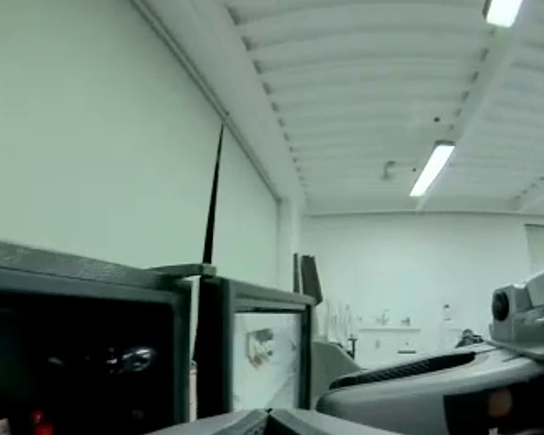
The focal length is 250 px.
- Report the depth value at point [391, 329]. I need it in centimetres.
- 346.0 centimetres
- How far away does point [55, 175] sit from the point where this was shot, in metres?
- 0.750 metres
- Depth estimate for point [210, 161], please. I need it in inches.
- 76.9 inches
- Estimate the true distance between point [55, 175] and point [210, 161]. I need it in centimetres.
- 126.0 centimetres
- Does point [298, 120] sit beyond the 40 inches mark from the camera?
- Yes
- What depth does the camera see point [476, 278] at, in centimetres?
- 359.6 centimetres
